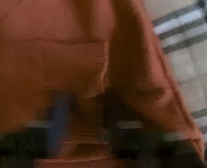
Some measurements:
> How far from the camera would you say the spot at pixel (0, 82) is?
Maybe 15.1 cm.
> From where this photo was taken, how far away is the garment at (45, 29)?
I'd estimate 13.8 cm.
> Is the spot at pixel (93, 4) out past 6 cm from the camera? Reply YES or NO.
YES
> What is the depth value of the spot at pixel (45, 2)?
I'd estimate 13.7 cm.
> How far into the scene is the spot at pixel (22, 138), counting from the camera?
Depth: 7.0 cm.
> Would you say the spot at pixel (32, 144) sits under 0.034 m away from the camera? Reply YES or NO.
NO
